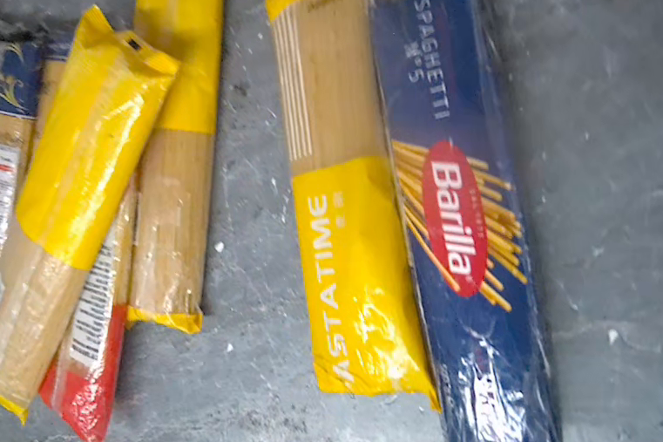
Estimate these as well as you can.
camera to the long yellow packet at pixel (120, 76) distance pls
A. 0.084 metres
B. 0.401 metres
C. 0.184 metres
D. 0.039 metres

B. 0.401 metres

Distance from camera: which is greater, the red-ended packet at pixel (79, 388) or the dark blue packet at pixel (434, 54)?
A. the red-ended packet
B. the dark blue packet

A. the red-ended packet

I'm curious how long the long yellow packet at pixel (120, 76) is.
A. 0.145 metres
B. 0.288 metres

B. 0.288 metres

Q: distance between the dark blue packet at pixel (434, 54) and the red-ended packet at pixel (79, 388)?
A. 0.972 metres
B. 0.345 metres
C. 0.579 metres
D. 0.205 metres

B. 0.345 metres

